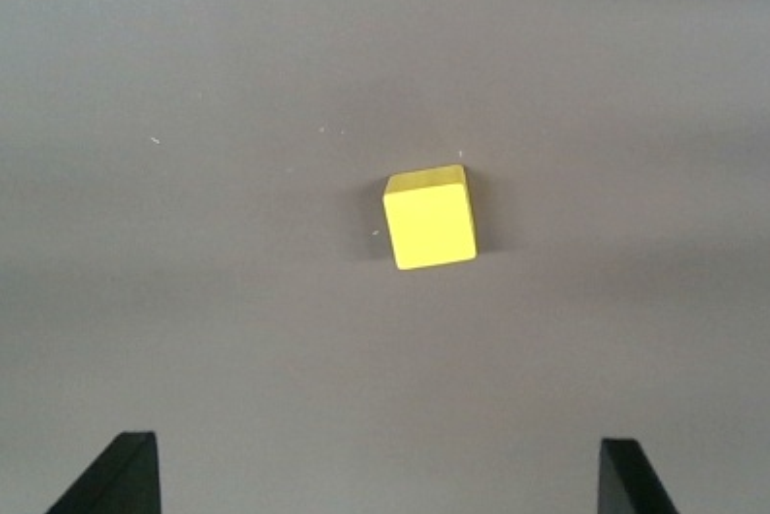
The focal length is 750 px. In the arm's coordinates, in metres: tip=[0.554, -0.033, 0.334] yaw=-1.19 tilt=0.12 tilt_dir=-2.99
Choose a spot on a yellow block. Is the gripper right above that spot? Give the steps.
Yellow block: pixel (423, 200)
Spot straight below the gripper: (426, 156)
Gap right in the picture ≈ -0.001 m
Gap up in the picture ≈ -0.017 m
Picture right, in the arm's axes = (cos(yaw), sin(yaw)) = (cos(-1.19), sin(-1.19)) = (0.372, -0.928)
Picture up, in the arm's axes = (-sin(yaw), cos(yaw)) = (0.928, 0.372)
Move = gap right * picture right + gap up * picture up = -0.001 * (0.372, -0.928) + (-0.017) * (0.928, 0.372) = (-0.016, -0.005) m
Goal = tip + move = (0.554, -0.033) + (-0.016, -0.005) = (0.538, -0.038) m
Length of the move = sqrt((-0.016)^2 + (-0.005)^2) = 0.017 m
Lined up (within 0.02 m)? 0.017 < 0.02, so yes
